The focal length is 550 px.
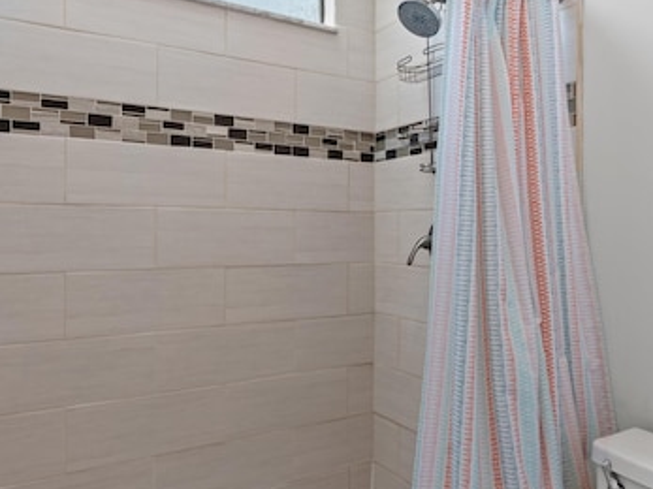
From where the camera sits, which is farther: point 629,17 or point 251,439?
point 251,439

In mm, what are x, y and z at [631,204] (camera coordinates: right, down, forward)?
(749, -99, 1342)

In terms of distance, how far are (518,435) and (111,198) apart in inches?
51.6

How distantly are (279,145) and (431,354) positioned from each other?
1015 mm

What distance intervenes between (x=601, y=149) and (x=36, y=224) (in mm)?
1567

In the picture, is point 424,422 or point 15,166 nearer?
point 424,422

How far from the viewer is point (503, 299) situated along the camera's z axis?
48.9 inches

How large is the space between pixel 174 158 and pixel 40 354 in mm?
710

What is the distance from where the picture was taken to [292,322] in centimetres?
201

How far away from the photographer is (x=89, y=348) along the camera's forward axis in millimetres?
1674

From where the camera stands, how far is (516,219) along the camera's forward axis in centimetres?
127

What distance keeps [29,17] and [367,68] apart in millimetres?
1180

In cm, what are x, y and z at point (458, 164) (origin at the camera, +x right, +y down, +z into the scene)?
(30, -18, 126)

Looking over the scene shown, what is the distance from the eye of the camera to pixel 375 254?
218 cm

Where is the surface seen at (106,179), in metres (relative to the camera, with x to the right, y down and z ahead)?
(-0.67, -0.20, 1.68)

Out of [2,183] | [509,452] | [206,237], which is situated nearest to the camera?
[509,452]

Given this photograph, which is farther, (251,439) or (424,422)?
(251,439)

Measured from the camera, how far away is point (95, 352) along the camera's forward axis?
5.52ft

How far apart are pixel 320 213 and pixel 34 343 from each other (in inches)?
40.6

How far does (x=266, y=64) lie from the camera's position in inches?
76.5

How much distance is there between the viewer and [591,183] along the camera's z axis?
4.67 feet

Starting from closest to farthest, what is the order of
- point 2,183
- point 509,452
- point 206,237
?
point 509,452, point 2,183, point 206,237

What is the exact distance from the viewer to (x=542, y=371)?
1249 millimetres
